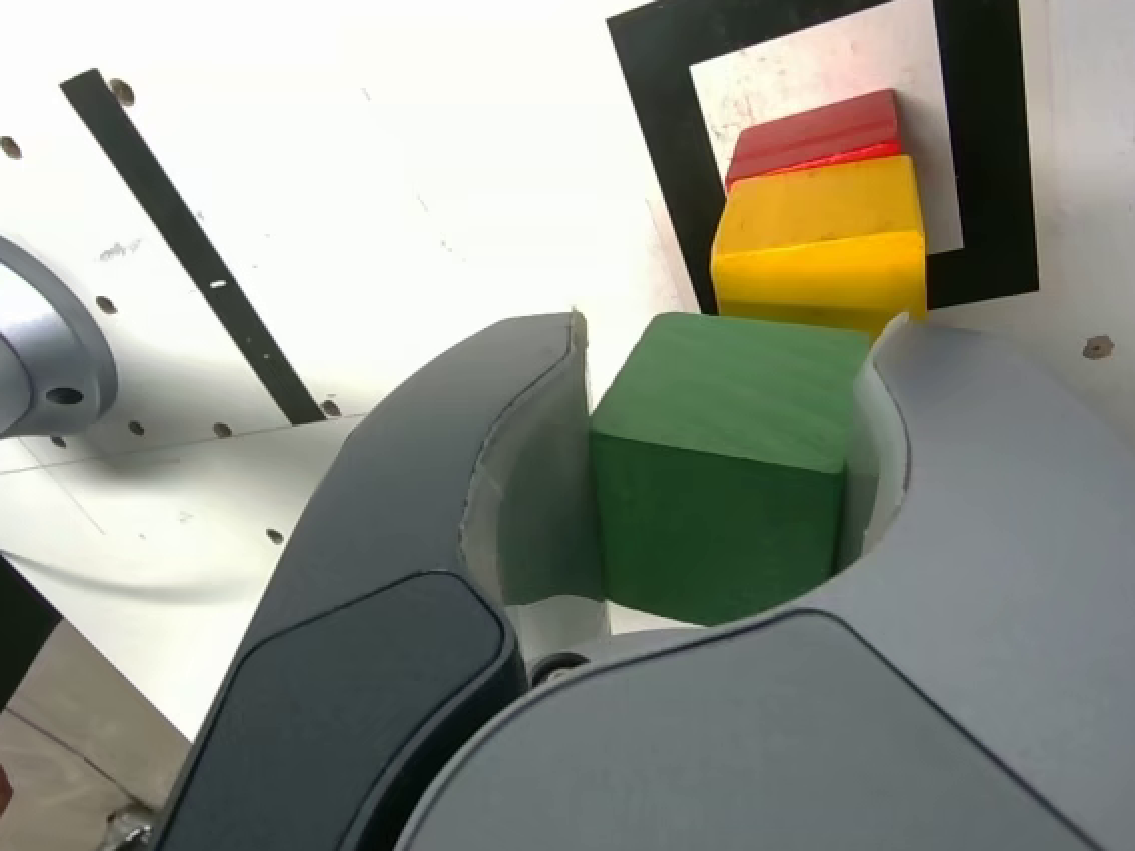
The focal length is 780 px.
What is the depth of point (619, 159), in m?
0.232
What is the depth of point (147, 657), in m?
0.513
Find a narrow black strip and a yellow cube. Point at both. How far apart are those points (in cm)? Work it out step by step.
Narrow black strip: at (87, 91), depth ~ 26.5 cm
Yellow cube: at (817, 247), depth ~ 15.1 cm
Offset in the image plane ~ 22.9 cm
Depth offset = 26.5 - 15.1 = 11.4 cm
Straight-line distance = sqrt(offset in the image plane**2 + depth offset**2) = sqrt(22.9**2 + 11.4**2) = 25.6 cm
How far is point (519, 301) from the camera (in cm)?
27.0
